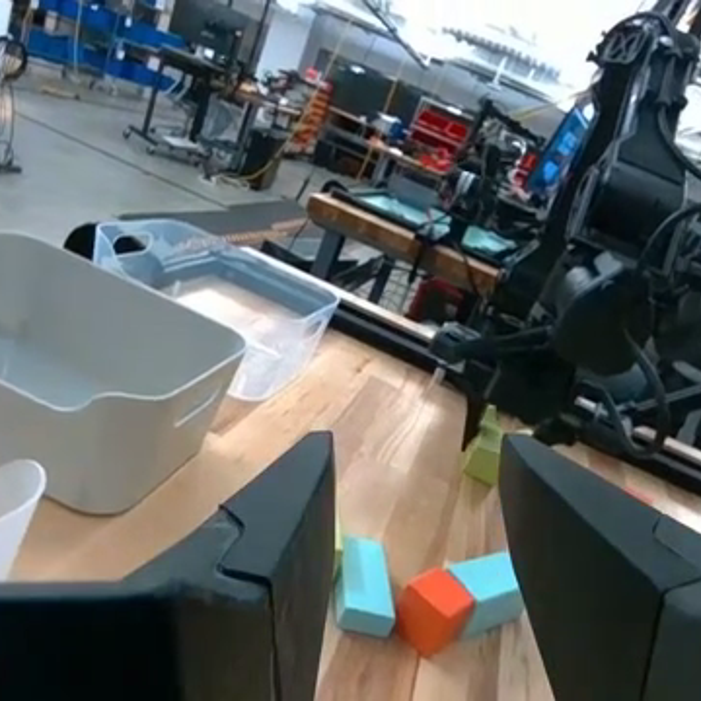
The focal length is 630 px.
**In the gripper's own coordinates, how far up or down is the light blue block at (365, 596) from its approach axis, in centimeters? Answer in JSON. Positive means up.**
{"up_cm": -18.4}

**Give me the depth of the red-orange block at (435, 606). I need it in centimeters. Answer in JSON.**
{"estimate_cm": 33.5}

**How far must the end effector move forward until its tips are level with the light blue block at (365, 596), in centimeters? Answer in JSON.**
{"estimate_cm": 18.0}

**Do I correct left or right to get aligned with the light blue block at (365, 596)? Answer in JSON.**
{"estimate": "left"}

